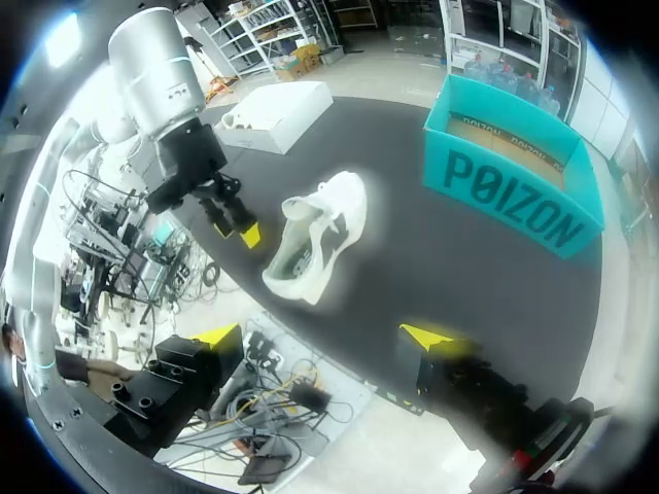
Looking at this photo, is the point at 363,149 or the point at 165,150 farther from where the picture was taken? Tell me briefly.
The point at 363,149 is further.
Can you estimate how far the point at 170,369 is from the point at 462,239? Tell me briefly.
It comes to 45.2 centimetres.
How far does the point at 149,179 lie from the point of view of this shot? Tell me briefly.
Maybe 107.1 centimetres.
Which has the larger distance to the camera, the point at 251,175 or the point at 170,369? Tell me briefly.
It would be the point at 251,175.
